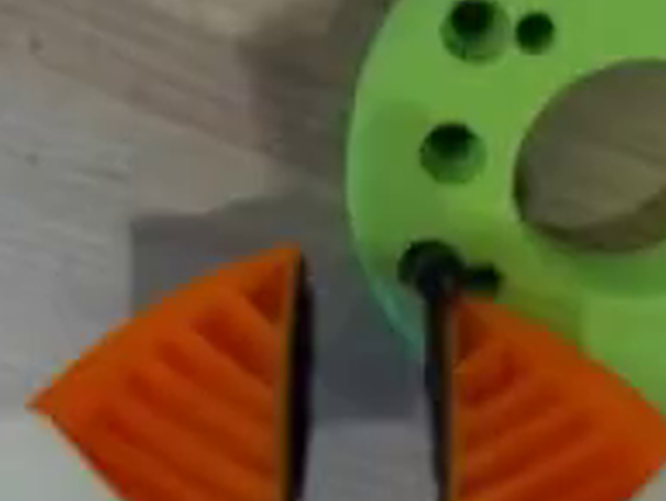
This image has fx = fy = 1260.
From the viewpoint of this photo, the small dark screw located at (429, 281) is 0.204 m away.
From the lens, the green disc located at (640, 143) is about 0.211 m away.
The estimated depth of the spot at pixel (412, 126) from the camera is 0.196 m.
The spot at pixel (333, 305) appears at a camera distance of 0.226 m.
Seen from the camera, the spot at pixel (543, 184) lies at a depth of 0.213 m.
